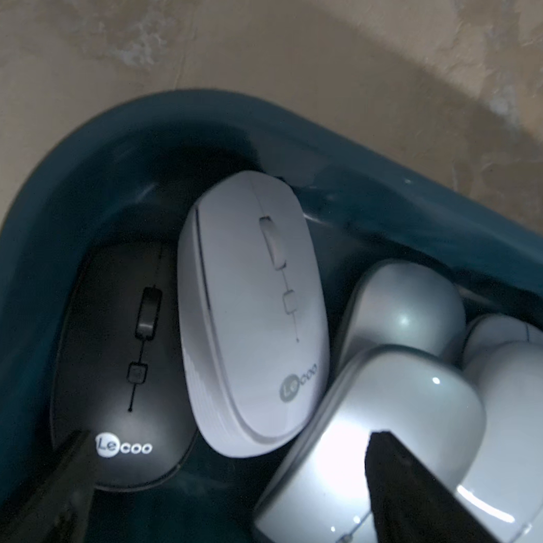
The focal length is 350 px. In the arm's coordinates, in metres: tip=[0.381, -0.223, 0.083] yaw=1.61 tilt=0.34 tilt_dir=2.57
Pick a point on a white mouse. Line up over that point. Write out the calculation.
White mouse: at (253, 320)
Where the gripper would land: (228, 422)
Error right in the picture ≈ 0.009 m
Error up in the picture ≈ 0.028 m
Picture right, in the arm's axes = (cos(yaw), sin(yaw)) = (cos(1.61), sin(1.61)) = (-0.039, 0.999)
Picture up, in the arm's axes = (-sin(yaw), cos(yaw)) = (-0.999, -0.039)
Move = error right * picture right + error up * picture up = 0.009 * (-0.039, 0.999) + 0.028 * (-0.999, -0.039) = (-0.028, 0.008) m
New position = tip + move = (0.381, -0.223) + (-0.028, 0.008) = (0.353, -0.215) m
Length of the move = sqrt((-0.028)^2 + 0.008^2) = 0.029 m
Already lined up (within 0.02 m)? 0.029 >= 0.02, so no
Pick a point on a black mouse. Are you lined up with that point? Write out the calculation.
Black mouse: at (118, 394)
Where the gripper would land: (228, 422)
Error right in the picture ≈ -0.034 m
Error up in the picture ≈ -0.002 m
Picture right, in the arm's axes = (cos(yaw), sin(yaw)) = (cos(1.61), sin(1.61)) = (-0.039, 0.999)
Picture up, in the arm's axes = (-sin(yaw), cos(yaw)) = (-0.999, -0.039)
Move = error right * picture right + error up * picture up = -0.034 * (-0.039, 0.999) + (-0.002) * (-0.999, -0.039) = (0.003, -0.034) m
New position = tip + move = (0.381, -0.223) + (0.003, -0.034) = (0.384, -0.257) m
Length of the move = sqrt(0.003^2 + (-0.034)^2) = 0.034 m
Lined up (within 0.02 m)? 0.034 >= 0.02, so no
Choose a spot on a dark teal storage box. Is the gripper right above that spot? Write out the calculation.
Dark teal storage box: at (166, 532)
Where the gripper would land: (228, 422)
Error right in the picture ≈ -0.021 m
Error up in the picture ≈ -0.072 m
Picture right, in the arm's axes = (cos(yaw), sin(yaw)) = (cos(1.61), sin(1.61)) = (-0.039, 0.999)
Picture up, in the arm's axes = (-sin(yaw), cos(yaw)) = (-0.999, -0.039)
Move = error right * picture right + error up * picture up = -0.021 * (-0.039, 0.999) + (-0.072) * (-0.999, -0.039) = (0.073, -0.018) m
New position = tip + move = (0.381, -0.223) + (0.073, -0.018) = (0.454, -0.241) m
Length of the move = sqrt(0.073^2 + (-0.018)^2) = 0.075 m
Lined up (within 0.02 m)? 0.075 >= 0.02, so no
